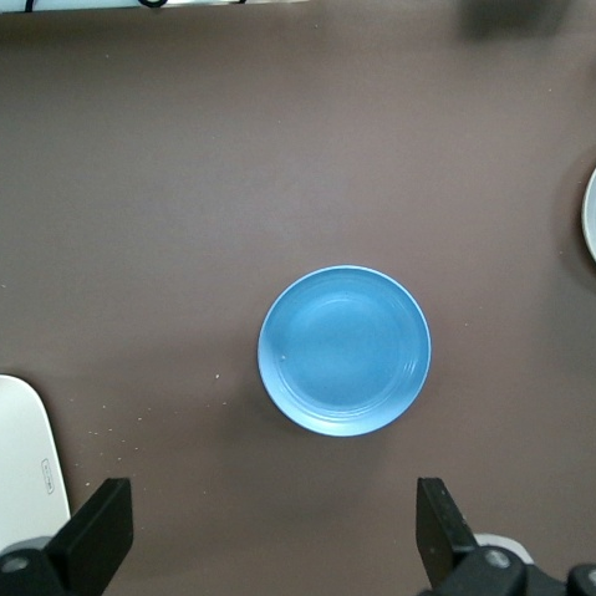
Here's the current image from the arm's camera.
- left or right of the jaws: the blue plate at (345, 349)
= right
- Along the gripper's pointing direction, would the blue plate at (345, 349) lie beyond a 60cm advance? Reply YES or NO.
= NO
